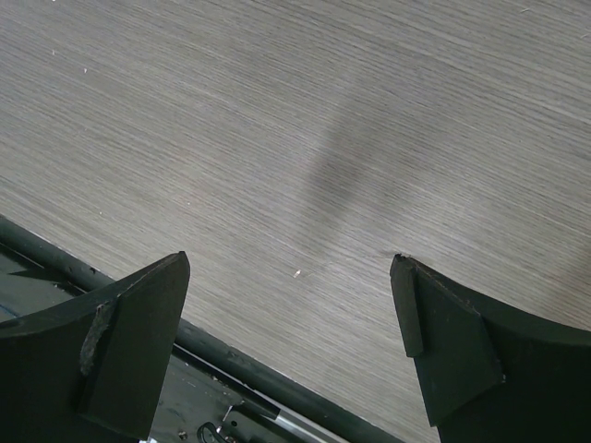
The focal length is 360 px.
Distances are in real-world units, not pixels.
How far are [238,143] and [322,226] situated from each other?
0.310 feet

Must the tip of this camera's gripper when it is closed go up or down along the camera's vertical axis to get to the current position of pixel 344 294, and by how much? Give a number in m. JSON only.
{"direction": "down", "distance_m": 0.042}

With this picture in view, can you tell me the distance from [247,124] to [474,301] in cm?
23.0

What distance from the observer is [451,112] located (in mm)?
249

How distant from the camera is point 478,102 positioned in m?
0.244

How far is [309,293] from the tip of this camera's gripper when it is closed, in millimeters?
160

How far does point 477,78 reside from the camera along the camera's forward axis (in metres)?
0.241

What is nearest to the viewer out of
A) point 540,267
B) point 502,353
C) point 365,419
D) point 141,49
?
point 502,353

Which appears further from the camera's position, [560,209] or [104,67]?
[104,67]

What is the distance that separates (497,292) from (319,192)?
0.502 ft

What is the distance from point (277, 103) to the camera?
276 mm

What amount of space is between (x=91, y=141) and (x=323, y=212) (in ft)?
0.715

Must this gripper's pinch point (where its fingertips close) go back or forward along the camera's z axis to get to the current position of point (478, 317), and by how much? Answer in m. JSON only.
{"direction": "back", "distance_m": 0.065}

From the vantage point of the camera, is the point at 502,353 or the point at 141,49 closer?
the point at 502,353

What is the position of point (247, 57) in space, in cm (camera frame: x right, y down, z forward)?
(-3.7, -12.4, 27.4)

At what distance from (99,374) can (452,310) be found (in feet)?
0.297

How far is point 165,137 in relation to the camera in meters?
0.304

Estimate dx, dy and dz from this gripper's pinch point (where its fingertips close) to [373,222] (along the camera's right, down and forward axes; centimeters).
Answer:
(6.2, -1.7, 12.9)

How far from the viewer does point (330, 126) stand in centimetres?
27.0

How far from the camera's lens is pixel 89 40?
0.988 feet

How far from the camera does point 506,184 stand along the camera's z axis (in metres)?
0.251

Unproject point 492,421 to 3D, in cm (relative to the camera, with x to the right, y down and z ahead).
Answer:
(4.3, 4.4, 7.8)

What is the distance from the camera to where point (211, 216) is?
1.015 feet

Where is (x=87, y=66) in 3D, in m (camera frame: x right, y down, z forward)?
(-0.180, -0.132, 0.307)

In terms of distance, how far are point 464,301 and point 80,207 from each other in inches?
13.79

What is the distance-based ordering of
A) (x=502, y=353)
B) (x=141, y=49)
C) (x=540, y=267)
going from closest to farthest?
1. (x=502, y=353)
2. (x=540, y=267)
3. (x=141, y=49)
